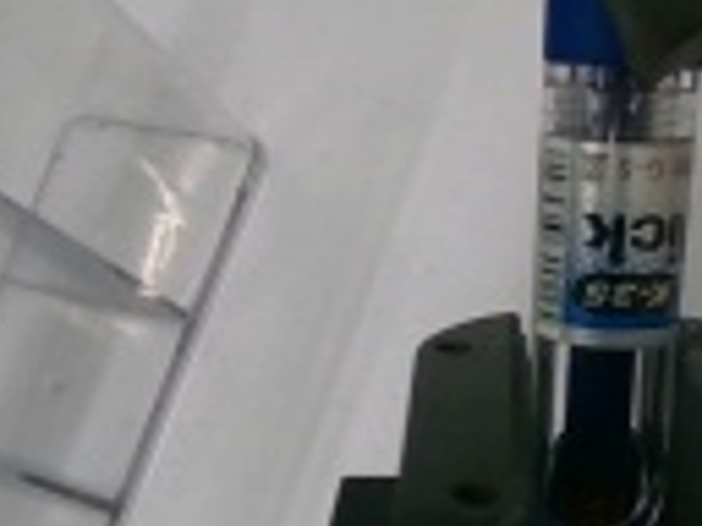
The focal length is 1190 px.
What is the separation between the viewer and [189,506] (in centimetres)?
23.7

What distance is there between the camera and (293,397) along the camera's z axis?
0.775ft

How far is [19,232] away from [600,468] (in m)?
0.14

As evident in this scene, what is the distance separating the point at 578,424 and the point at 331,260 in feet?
0.51

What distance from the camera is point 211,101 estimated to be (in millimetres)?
250

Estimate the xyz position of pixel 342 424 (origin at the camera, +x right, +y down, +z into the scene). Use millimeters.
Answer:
(-1, 31, 228)

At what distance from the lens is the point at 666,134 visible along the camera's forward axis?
0.09 m

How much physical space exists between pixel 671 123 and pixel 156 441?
178mm

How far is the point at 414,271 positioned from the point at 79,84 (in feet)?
0.23

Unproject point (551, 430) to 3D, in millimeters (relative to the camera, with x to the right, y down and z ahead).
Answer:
(16, 13, 93)

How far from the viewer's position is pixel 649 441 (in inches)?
3.64

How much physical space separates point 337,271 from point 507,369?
146mm

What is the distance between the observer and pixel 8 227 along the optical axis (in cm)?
21.0

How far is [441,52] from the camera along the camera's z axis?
0.831 feet

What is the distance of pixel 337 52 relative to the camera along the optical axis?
0.875ft

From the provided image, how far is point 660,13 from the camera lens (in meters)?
0.07

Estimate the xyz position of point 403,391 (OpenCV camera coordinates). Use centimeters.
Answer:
(1.0, 2.5, 22.5)
